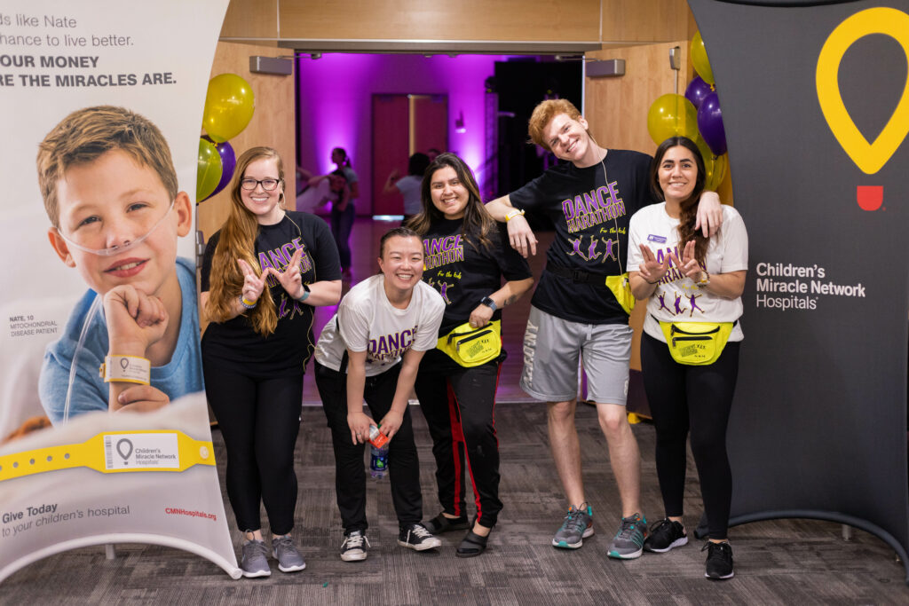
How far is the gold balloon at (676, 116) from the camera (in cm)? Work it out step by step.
Opposite edges: (659, 96), (659, 145)
Actual span ~ 23.7 cm
Span in pixels = 145 - 96 = 49 px
Focal length ~ 900 px
Distance from the camera = focal length * actual span / span in pixels = 900 * 23.7 / 49 = 435.3 cm
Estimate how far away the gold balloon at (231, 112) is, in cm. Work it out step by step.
Opposite edges: (227, 73), (227, 141)
Actual span ~ 31.2 cm
Span in pixels = 141 - 73 = 68 px
Distance from the camera = focal length * actual span / span in pixels = 900 * 31.2 / 68 = 412.9 cm
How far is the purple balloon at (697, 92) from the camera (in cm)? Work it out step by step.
Opposite edges: (710, 84), (692, 104)
Actual span ~ 13.1 cm
Span in pixels = sqrt((710 - 692)**2 + (104 - 84)**2) = 27 px
Distance from the camera = focal length * actual span / span in pixels = 900 * 13.1 / 27 = 436.7 cm
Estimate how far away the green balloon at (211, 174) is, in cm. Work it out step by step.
Opposite edges: (203, 137), (199, 202)
Actual span ~ 29.8 cm
Span in pixels = sqrt((203 - 199)**2 + (202 - 137)**2) = 65 px
Distance from the camera = focal length * actual span / span in pixels = 900 * 29.8 / 65 = 412.6 cm
